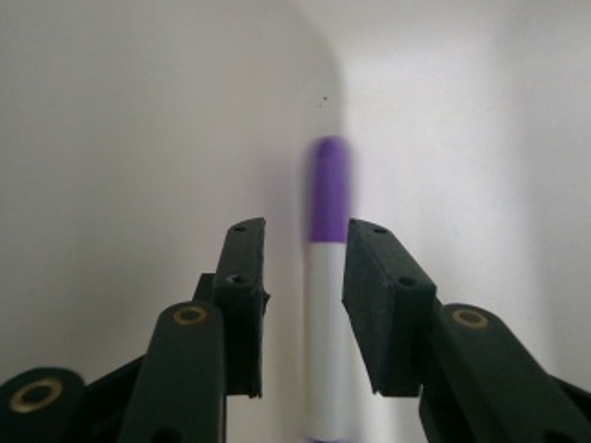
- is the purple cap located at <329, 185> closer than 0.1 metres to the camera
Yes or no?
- No
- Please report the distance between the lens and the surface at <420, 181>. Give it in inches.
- 6.9 inches
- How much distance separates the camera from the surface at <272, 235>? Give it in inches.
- 6.4 inches
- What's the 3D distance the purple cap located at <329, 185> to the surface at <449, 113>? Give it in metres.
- 0.058 metres
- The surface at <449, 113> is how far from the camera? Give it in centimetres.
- 17.4 centimetres
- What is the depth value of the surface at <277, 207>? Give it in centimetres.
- 16.5 centimetres
